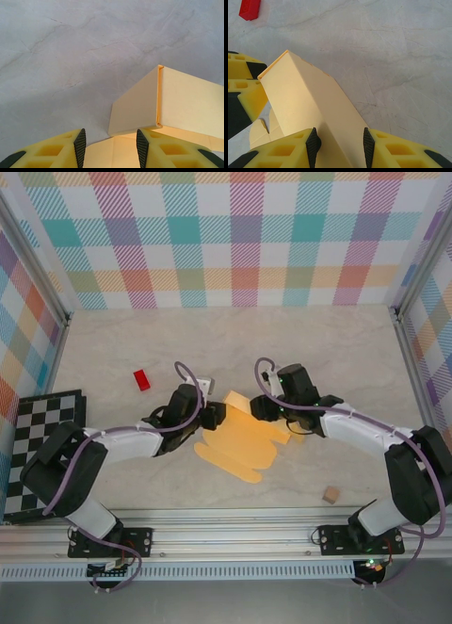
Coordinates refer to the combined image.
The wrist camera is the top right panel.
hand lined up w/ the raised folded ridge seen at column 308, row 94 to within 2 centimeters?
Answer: No
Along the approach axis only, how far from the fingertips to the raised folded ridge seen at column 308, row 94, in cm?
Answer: 2.4 centimeters
